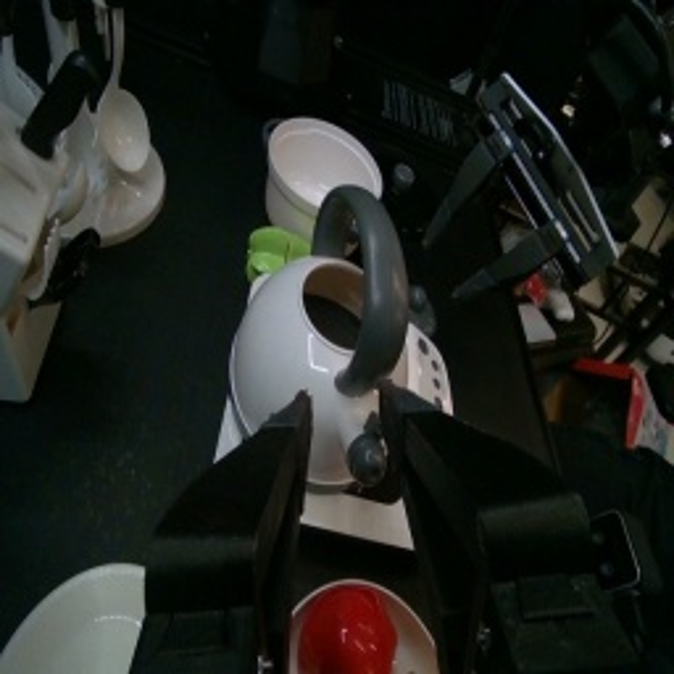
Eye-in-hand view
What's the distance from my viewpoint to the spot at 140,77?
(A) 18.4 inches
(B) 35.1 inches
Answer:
(A) 18.4 inches
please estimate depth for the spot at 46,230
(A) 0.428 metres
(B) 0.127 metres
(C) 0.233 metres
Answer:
(C) 0.233 metres
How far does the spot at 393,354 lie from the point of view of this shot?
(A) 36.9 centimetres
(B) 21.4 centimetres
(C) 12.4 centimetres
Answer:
(B) 21.4 centimetres
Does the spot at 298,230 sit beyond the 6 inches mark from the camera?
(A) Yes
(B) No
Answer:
(A) Yes
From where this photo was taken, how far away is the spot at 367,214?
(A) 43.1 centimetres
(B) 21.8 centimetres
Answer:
(B) 21.8 centimetres
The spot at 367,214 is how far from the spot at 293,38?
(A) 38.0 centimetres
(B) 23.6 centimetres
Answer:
(A) 38.0 centimetres
